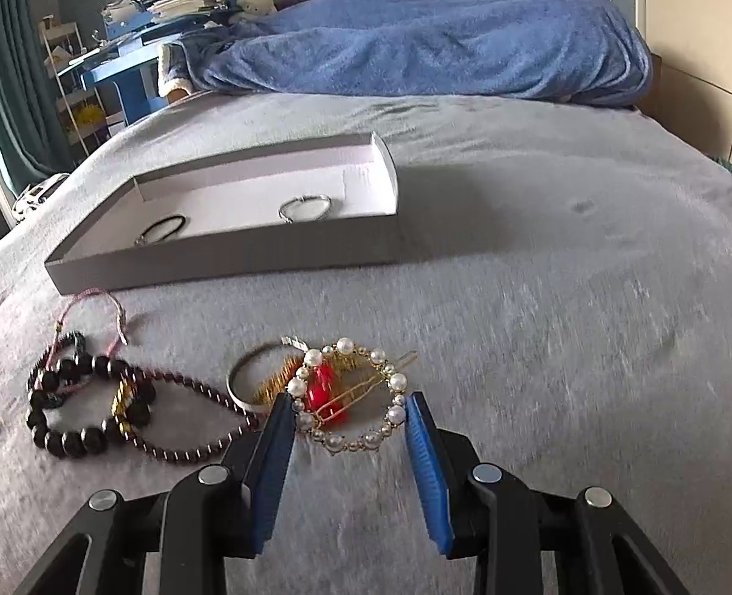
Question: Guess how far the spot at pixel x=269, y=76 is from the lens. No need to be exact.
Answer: Its depth is about 884 millimetres.

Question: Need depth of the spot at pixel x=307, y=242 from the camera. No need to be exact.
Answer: 231 millimetres or so.

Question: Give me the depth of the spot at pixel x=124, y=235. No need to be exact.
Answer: Maybe 325 millimetres.

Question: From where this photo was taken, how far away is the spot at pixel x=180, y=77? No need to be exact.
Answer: 856 millimetres, roughly.

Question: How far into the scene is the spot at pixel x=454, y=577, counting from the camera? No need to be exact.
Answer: That's 101 millimetres.

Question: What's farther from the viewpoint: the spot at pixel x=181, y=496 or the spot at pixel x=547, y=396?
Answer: The spot at pixel x=547, y=396.

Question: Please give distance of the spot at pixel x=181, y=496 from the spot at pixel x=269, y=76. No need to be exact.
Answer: I get 1074 millimetres.

